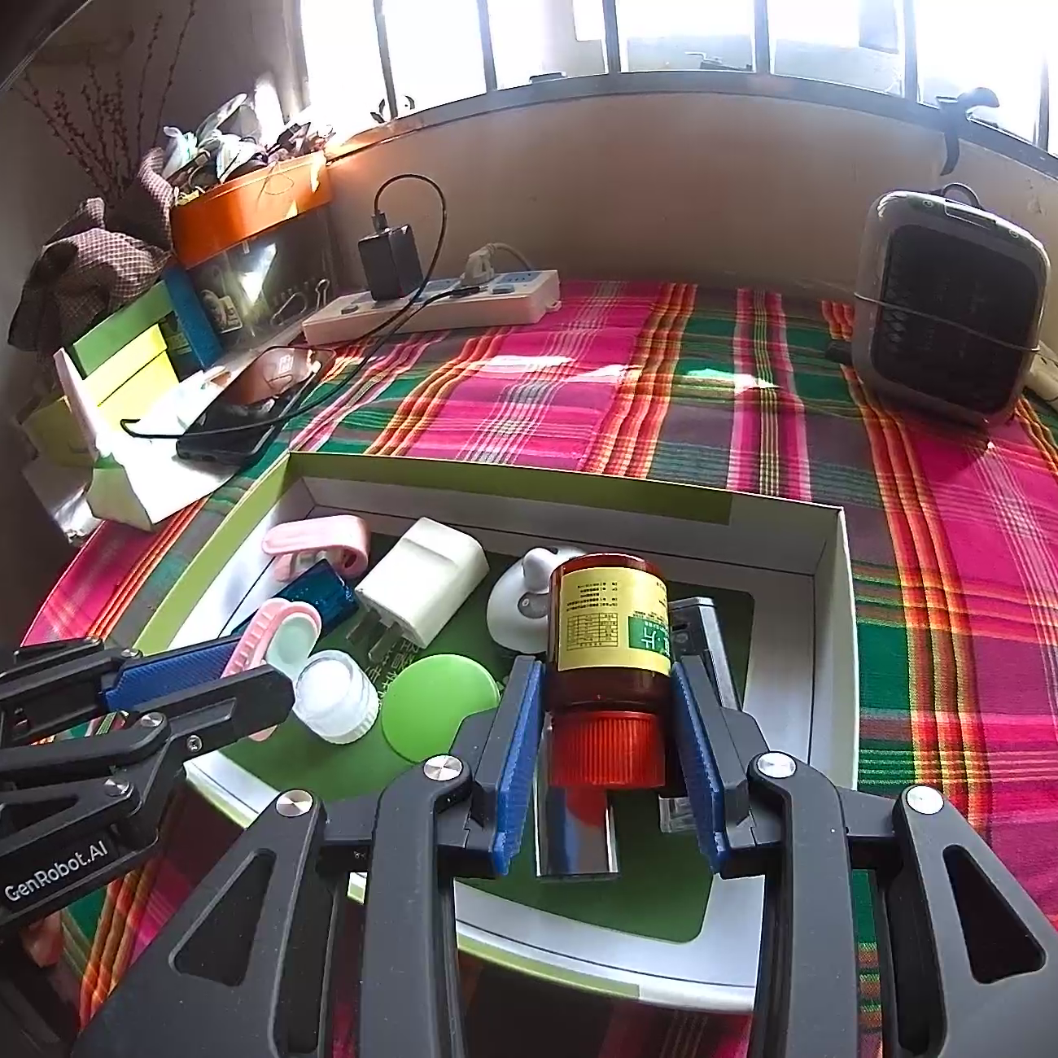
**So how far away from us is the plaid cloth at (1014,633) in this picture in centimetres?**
15.1 centimeters.

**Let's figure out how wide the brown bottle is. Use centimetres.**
2.9 centimeters.

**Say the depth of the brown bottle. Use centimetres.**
11.2 centimeters.

